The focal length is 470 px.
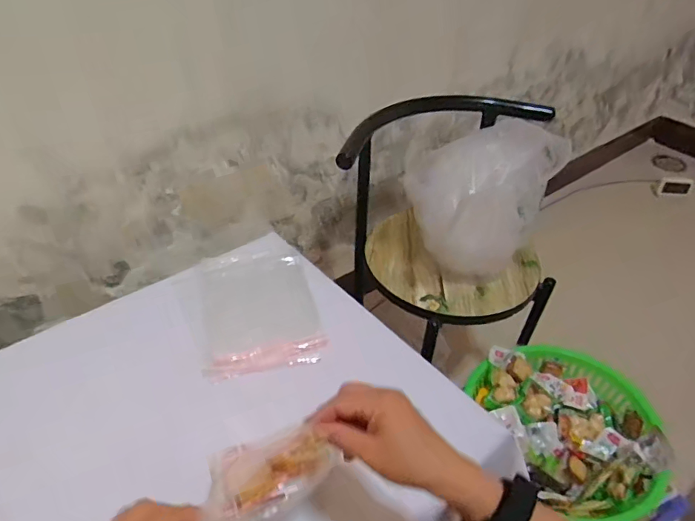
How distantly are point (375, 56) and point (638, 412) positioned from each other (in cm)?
91.2

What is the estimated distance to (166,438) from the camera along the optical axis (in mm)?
606

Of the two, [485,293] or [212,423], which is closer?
[212,423]

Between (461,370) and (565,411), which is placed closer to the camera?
(565,411)

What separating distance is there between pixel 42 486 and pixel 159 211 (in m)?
0.537

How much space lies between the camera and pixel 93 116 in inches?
31.14

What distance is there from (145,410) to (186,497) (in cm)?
12.8

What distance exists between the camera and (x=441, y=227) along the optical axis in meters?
0.820

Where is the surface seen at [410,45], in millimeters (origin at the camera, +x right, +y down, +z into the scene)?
(147, -489, 1141)

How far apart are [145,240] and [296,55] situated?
0.475 metres

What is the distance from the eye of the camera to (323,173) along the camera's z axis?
115.0 centimetres

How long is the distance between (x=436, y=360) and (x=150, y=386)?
2.641 ft

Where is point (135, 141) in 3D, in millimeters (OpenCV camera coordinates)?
(-367, -201, 847)

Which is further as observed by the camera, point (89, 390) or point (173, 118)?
point (173, 118)

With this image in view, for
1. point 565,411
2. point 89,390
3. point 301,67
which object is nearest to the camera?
point 89,390

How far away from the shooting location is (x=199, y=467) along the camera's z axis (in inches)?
23.62

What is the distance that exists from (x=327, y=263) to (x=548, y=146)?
650 millimetres

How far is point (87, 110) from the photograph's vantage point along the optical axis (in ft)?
2.560

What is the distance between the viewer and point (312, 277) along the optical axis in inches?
33.08

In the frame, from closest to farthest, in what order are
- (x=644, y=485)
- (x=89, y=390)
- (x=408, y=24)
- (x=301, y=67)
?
(x=89, y=390), (x=644, y=485), (x=301, y=67), (x=408, y=24)

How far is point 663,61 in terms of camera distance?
6.594ft

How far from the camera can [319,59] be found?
3.356 ft

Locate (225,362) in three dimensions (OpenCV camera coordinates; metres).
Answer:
(-0.179, 0.152, 0.683)
